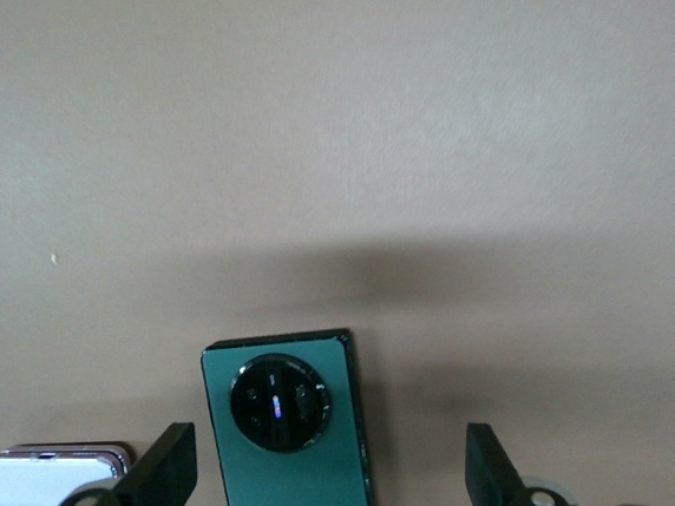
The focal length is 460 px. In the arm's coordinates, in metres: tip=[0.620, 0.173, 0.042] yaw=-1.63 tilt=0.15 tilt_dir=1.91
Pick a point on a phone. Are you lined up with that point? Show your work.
Phone: at (281, 392)
Where the gripper would land: (348, 388)
Offset right in the picture ~ -0.031 m
Offset up in the picture ~ -0.002 m
Picture right, in the arm's axes = (cos(yaw), sin(yaw)) = (cos(-1.63), sin(-1.63)) = (-0.059, -0.998)
Picture up, in the arm's axes = (-sin(yaw), cos(yaw)) = (0.998, -0.059)
Move = offset right * picture right + offset up * picture up = -0.031 * (-0.059, -0.998) + (-0.002) * (0.998, -0.059) = (0.000, 0.031) m
Target = tip + move = (0.620, 0.173) + (0.000, 0.031) = (0.620, 0.204) m
Distance to move = sqrt(0.000**2 + 0.031**2) = 0.031 m
Lined up (within 0.02 m)? 0.031 >= 0.02, so no
